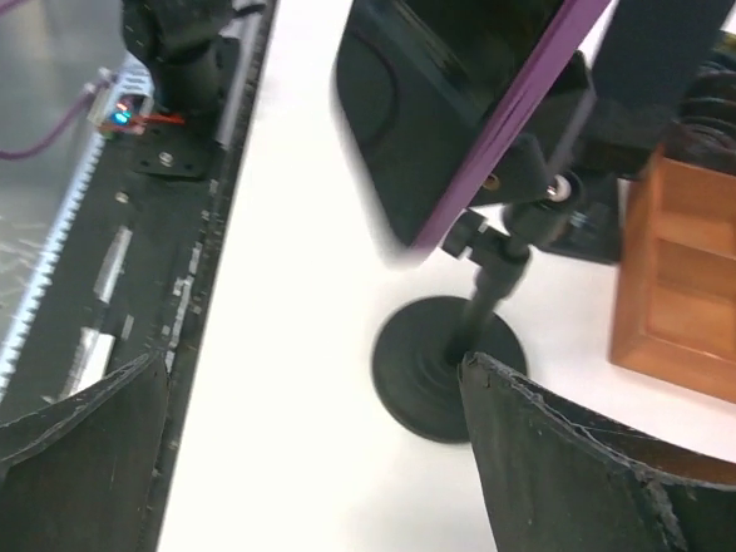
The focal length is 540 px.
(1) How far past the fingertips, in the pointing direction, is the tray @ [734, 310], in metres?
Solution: 0.178 metres
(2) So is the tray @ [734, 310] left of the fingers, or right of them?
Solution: right
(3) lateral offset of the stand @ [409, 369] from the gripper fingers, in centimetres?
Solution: right: 6.5 centimetres
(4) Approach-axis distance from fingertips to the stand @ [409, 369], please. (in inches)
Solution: 4.9 inches
